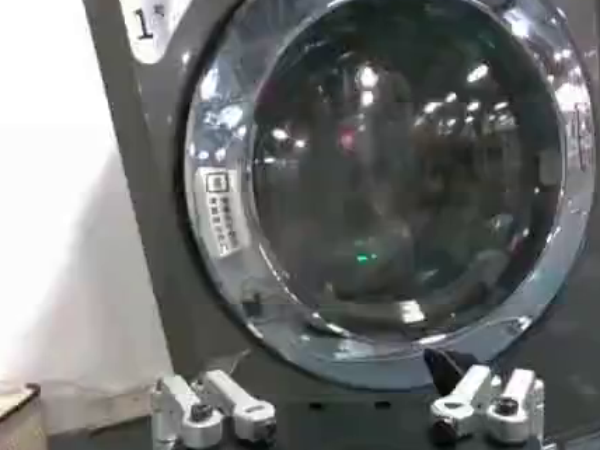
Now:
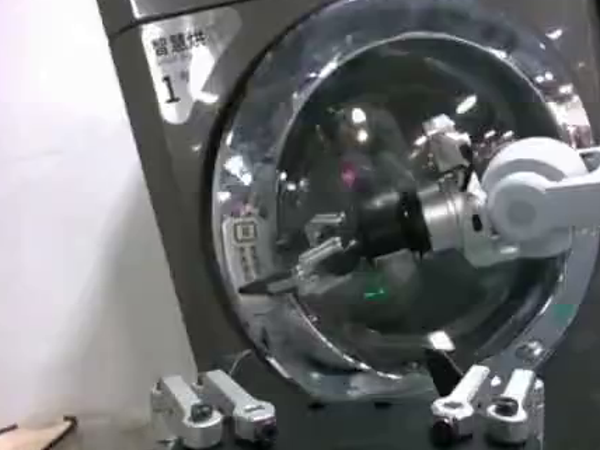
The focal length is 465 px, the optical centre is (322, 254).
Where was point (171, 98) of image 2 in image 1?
[144, 34]
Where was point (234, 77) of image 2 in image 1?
[216, 15]
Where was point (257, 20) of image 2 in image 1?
out of view
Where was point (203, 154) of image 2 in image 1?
[178, 101]
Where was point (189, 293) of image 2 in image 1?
[157, 250]
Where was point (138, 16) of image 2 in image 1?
out of view
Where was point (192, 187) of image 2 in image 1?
[164, 134]
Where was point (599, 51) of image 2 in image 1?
out of view
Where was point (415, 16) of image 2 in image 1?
out of view
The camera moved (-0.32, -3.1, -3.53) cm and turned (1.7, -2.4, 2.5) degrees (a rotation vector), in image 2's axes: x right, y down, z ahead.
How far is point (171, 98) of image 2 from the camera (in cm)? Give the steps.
Match in image 1: (144, 34)
Lens distortion: small
Without the rotation = (144, 34) rotated by (-1.7, 2.4, -2.5) degrees = (159, 61)
Parallax in y = 61 - 98 = -37 px
Pixels from centre = 61 - 254 = -193 px
Depth = (focal length * move down - pixels from centre * move ahead) / parallax = (465 * (-3.1) - (-193) * (-3.53)) / (-37) = (-1441.5 - 681.29) / (-37) = -2122.79 / (-37) = 57.4 cm
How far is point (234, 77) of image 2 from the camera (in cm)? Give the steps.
Match in image 1: (216, 15)
Lens distortion: small
Without the rotation = (216, 15) rotated by (-1.7, 2.4, -2.5) degrees = (228, 39)
Parallax in y = 39 - 77 = -38 px
Pixels from centre = 39 - 254 = -215 px
Depth = (focal length * move down - pixels from centre * move ahead) / parallax = (465 * (-3.1) - (-215) * (-3.53)) / (-38) = (-1441.5 - 758.95) / (-38) = -2200.45 / (-38) = 57.9 cm
